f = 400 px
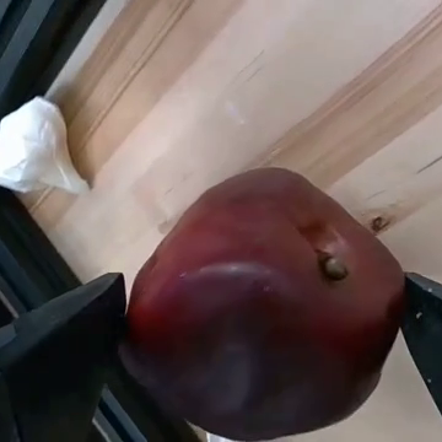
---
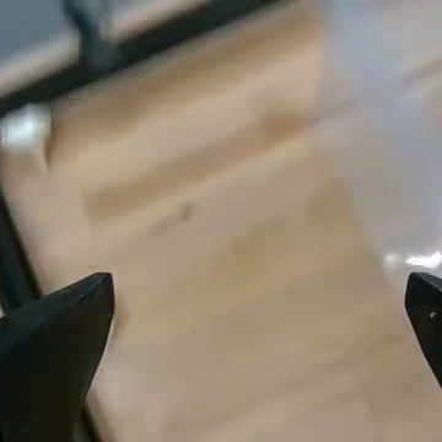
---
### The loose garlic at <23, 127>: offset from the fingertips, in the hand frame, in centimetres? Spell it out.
fifteen centimetres left / three centimetres up / eighteen centimetres forward

